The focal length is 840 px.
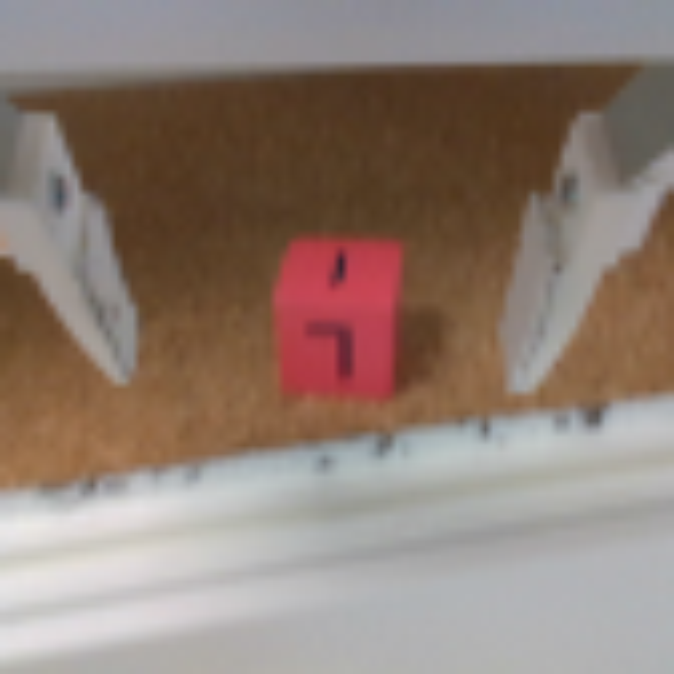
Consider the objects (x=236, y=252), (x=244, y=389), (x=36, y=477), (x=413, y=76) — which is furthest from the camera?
(x=413, y=76)

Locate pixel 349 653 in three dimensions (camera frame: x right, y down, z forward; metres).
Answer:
(0.001, 0.077, 0.207)

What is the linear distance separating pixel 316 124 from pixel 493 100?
97mm

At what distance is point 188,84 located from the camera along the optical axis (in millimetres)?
462

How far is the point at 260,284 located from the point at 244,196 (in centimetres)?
7.0

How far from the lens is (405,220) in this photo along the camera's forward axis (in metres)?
0.343

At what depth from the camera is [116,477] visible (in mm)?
232

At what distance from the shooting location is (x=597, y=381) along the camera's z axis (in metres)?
0.262

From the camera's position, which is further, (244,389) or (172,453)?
(244,389)

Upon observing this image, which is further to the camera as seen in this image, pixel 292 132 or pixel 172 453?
pixel 292 132

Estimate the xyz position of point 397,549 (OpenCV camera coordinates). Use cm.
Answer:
(1.4, 5.7, 22.9)

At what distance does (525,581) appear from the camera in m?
0.221

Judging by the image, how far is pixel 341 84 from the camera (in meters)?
0.463

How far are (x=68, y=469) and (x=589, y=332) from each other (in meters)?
0.169

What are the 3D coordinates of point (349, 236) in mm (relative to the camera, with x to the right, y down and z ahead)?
(1, -40, 333)

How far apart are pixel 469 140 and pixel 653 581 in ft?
0.802

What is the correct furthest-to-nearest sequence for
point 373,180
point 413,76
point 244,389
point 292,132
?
1. point 413,76
2. point 292,132
3. point 373,180
4. point 244,389

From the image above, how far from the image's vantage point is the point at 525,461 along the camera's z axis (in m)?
0.253

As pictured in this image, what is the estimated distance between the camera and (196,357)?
271mm

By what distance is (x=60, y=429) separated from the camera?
0.245m

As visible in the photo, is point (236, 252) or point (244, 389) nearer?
point (244, 389)

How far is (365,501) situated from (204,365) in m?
0.068

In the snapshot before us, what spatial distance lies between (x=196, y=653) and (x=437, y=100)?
0.325 metres
